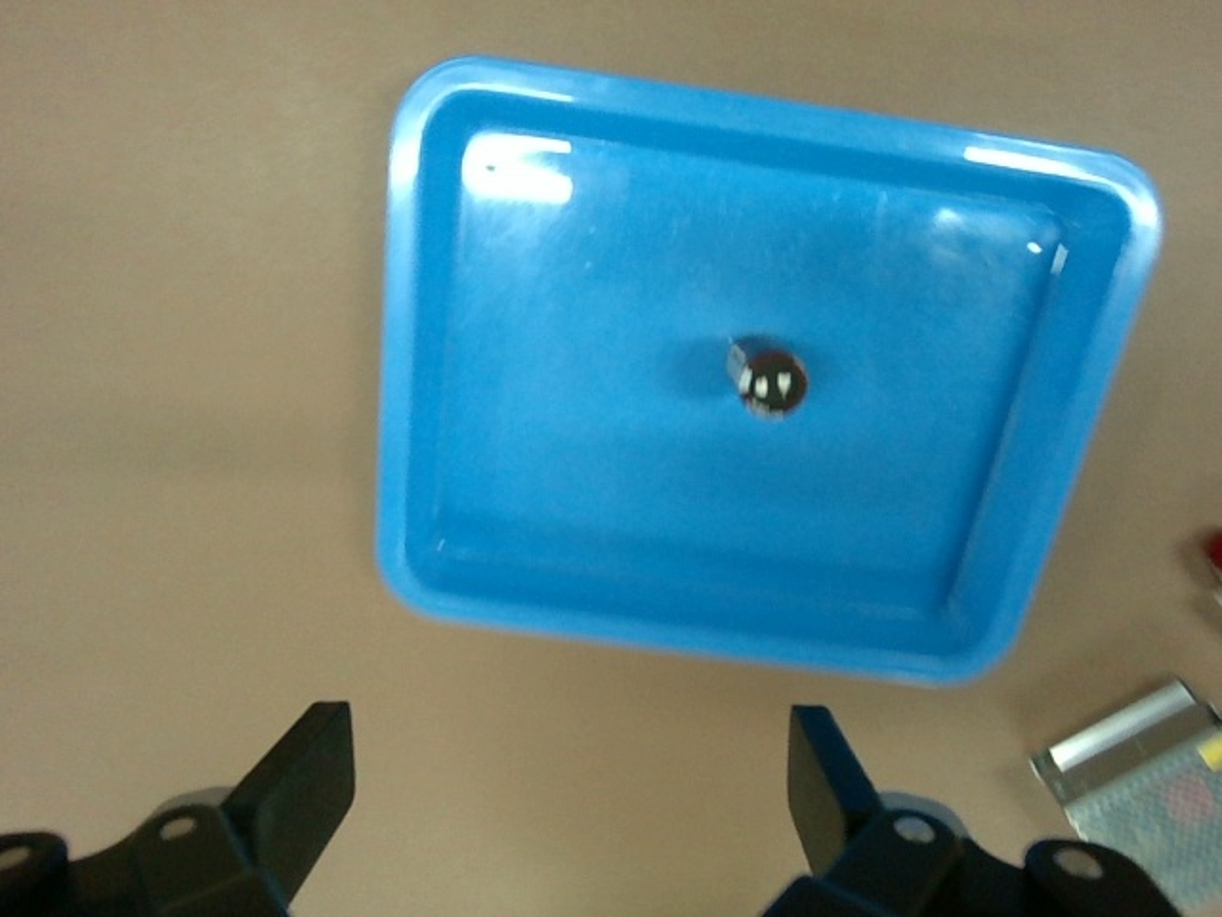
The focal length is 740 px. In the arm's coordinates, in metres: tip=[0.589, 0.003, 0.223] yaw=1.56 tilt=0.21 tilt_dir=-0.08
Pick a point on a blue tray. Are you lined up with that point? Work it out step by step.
Blue tray: at (573, 478)
Going straight down, the gripper lands at: (603, 456)
Error right in the image ≈ -0.016 m
Error up in the image ≈ -0.012 m
Image right, in the arm's axes = (cos(yaw), sin(yaw)) = (cos(1.56), sin(1.56)) = (0.011, 1.000)
Image up, in the arm's axes = (-sin(yaw), cos(yaw)) = (-1.000, 0.011)
Move = error right × image right + error up × image up = -0.016 × (0.011, 1.000) + (-0.012) × (-1.000, 0.011) = (0.012, -0.016) m
Goal = tip + move = (0.589, 0.003) + (0.012, -0.016) = (0.601, -0.013) m
Length of the move = √(0.012² + (-0.016)²) = 0.02000 m
Lined up (within 0.02 m)? 0.02000 ≥ 0.02, so no
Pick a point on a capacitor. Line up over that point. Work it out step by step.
Capacitor: at (772, 379)
Going straight down, the gripper lands at: (603, 456)
Error right in the image ≈ 0.075 m
Error up in the image ≈ 0.049 m
Image right, in the arm's axes = (cos(yaw), sin(yaw)) = (cos(1.56), sin(1.56)) = (0.011, 1.000)
Image up, in the arm's axes = (-sin(yaw), cos(yaw)) = (-1.000, 0.011)
Move = error right × image right + error up × image up = 0.075 × (0.011, 1.000) + 0.049 × (-1.000, 0.011) = (-0.048, 0.076) m
Goal = tip + move = (0.589, 0.003) + (-0.048, 0.076) = (0.541, 0.079) m
Length of the move = √((-0.048)² + 0.076²) = 0.090 m
Already lined up (within 0.02 m)? 0.090 ≥ 0.02, so no
